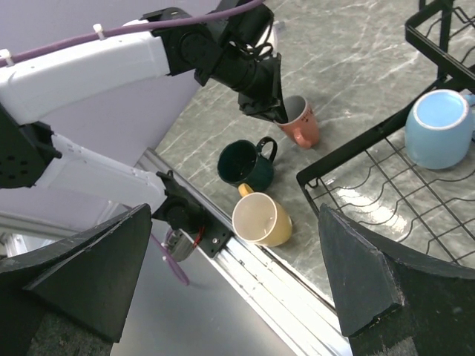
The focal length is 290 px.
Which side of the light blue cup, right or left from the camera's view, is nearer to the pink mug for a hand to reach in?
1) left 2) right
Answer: 1) left
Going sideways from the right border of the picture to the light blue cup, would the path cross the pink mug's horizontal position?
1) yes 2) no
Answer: 2) no
